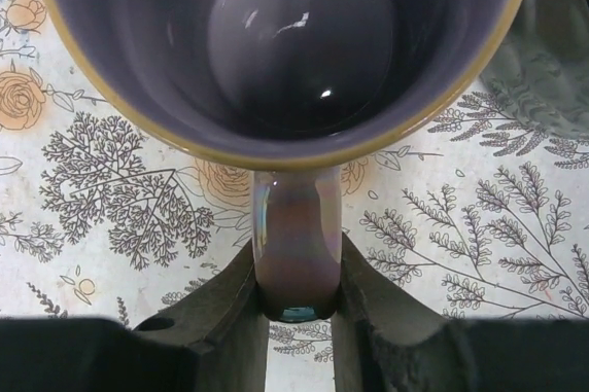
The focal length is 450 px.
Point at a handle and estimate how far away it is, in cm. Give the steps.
Position in the image: (297, 197)
Edges: (253, 244), (341, 244)
Size in the image = 341 - 253 = 88 px
Real size ≈ 2.0 cm
Depth = focal length * real size / size in the image = 450 * 2.0 / 88 = 10.2 cm
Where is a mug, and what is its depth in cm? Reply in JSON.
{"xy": [278, 47], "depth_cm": 13.1}
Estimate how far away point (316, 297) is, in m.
0.100
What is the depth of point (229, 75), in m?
0.130
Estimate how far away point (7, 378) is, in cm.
3.1
